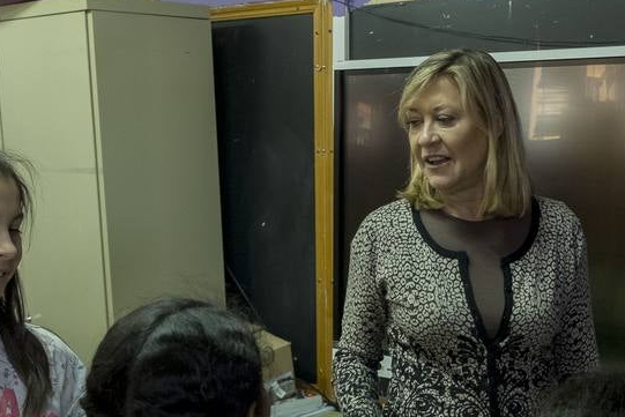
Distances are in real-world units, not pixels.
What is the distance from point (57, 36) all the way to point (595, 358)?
2344mm

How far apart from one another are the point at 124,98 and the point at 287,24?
0.60m

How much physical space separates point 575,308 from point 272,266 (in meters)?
1.91

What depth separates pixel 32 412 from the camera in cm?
152

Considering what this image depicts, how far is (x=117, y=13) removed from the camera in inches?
133

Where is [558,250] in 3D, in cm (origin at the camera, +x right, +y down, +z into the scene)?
(45, 8, 174)

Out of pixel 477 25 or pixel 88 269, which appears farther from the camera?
pixel 88 269

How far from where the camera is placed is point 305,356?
11.3 ft

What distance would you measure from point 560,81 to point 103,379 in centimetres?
181

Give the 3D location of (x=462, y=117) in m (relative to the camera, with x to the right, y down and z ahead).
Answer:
(0.28, -0.17, 1.77)

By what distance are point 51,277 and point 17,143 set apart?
1.64 ft

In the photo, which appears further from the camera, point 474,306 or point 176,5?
point 176,5

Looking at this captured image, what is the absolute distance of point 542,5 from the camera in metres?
2.70

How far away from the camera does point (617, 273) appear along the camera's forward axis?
2.47m

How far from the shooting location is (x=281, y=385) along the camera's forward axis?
10.9 ft

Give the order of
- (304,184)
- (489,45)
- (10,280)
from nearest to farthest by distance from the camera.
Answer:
1. (10,280)
2. (489,45)
3. (304,184)

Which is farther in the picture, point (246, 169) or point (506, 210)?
point (246, 169)

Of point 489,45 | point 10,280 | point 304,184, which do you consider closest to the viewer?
point 10,280

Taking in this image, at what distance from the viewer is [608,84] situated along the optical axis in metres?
2.44

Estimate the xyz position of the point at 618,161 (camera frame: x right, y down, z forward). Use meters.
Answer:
(0.79, -0.13, 2.44)

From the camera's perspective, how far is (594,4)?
2.58 meters

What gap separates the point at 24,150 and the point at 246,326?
110 inches

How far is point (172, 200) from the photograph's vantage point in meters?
3.53
